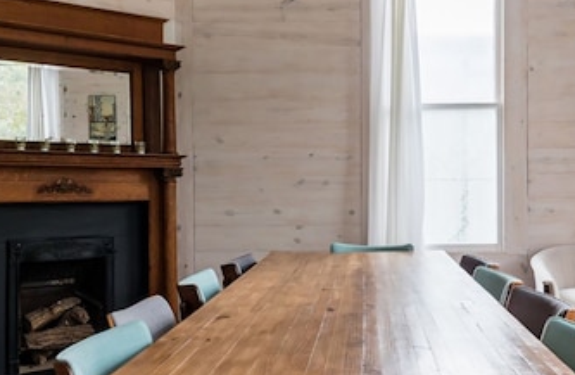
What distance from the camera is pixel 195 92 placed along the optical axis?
17.2 ft

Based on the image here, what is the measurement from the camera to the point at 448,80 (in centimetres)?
519

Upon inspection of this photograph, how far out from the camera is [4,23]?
4.27 meters

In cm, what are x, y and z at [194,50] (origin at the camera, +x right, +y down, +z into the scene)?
(-68, -100, 524)

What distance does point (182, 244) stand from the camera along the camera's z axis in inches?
205

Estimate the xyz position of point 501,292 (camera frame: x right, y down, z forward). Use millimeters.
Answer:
(788, 387, 2469)

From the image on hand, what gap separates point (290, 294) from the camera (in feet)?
7.84

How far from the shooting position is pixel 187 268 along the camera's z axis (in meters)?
5.19

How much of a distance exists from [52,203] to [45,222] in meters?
0.13

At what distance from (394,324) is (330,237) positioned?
3297 mm

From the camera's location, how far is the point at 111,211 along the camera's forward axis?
4829mm

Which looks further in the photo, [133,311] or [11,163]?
[11,163]

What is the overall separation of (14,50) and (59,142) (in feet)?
2.00

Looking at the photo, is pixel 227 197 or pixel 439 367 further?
pixel 227 197

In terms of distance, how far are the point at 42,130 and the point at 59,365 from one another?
337 centimetres

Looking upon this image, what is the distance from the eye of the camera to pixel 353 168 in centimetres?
515

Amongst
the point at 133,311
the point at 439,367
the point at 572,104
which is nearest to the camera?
the point at 439,367

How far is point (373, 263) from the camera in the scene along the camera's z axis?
10.9 ft

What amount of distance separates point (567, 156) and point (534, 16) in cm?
106

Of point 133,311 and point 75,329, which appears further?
point 75,329

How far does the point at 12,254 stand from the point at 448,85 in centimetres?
325

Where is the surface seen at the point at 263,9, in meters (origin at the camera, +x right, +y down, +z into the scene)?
(-0.17, -1.31, 5.21)

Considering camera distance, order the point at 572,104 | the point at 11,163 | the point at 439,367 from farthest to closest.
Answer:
the point at 572,104 > the point at 11,163 > the point at 439,367
